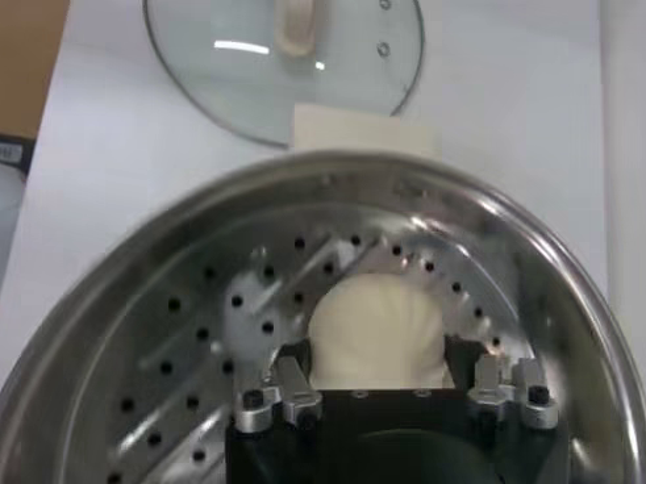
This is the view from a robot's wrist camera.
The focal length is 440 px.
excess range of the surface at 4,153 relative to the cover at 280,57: 58.1 cm.
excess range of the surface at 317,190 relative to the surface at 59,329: 6.8 cm.
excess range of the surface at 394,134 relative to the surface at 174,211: 4.8 cm.
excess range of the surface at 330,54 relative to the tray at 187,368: 21.4 cm.
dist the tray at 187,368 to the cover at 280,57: 32.7 cm.
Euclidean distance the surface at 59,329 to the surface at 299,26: 35.3 cm.
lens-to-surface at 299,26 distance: 42.0 cm.
